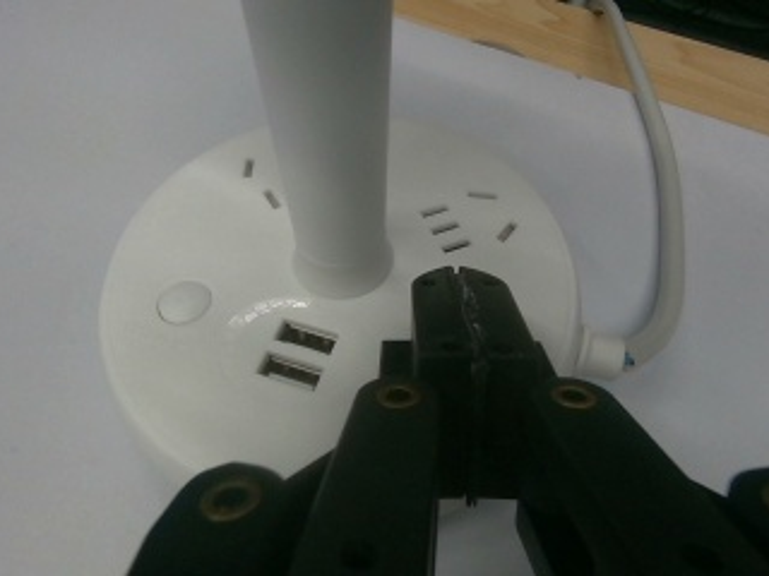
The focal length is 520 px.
To grasp the round button, the gripper must open about 0.012 meters.
